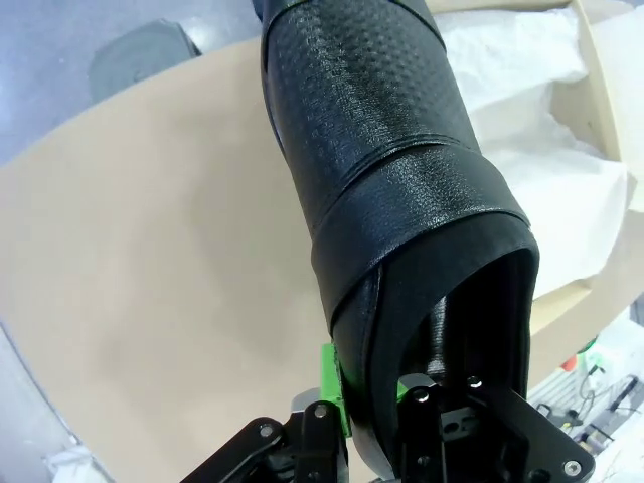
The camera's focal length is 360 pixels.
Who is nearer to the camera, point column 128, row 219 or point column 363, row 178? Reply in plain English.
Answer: Point column 363, row 178 is closer to the camera.
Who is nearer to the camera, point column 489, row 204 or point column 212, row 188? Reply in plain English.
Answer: Point column 489, row 204 is closer to the camera.
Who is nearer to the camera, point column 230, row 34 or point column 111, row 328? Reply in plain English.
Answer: Point column 111, row 328 is closer to the camera.
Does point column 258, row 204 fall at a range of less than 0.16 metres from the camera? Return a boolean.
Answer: False
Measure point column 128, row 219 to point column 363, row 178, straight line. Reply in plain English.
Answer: About 0.315 metres, straight-line.
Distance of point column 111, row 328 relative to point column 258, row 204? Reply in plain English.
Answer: Around 0.216 metres.
